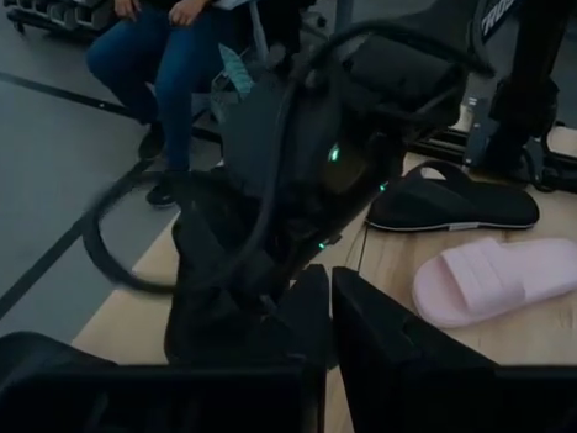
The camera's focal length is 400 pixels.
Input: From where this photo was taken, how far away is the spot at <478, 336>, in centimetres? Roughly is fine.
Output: Estimated at 50 cm.
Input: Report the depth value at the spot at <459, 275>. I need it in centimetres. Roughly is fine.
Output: Around 50 cm.
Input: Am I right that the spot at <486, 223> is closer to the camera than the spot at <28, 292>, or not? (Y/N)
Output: Y
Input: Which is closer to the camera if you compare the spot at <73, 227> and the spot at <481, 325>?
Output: The spot at <481, 325> is closer to the camera.
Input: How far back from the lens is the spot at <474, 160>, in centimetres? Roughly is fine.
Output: About 68 cm from the camera.
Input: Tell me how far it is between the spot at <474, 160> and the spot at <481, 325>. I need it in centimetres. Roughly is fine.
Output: 30 cm
